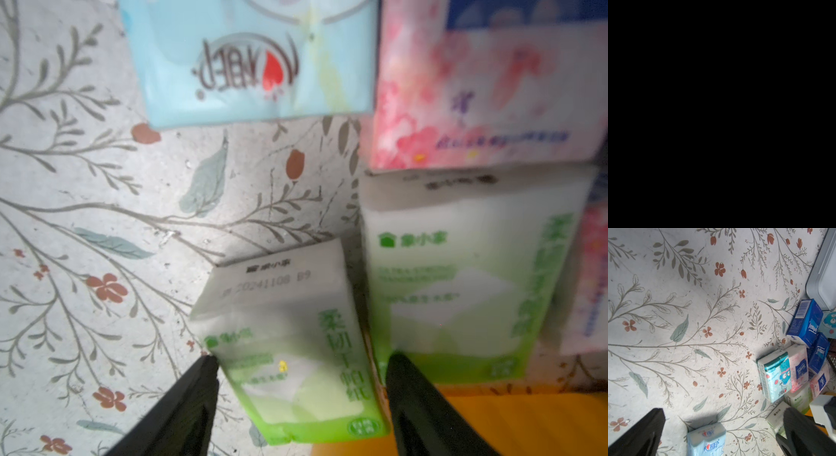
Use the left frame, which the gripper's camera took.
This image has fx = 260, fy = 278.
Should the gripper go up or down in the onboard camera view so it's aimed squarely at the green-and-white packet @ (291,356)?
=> up
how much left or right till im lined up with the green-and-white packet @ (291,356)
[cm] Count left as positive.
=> +0.5
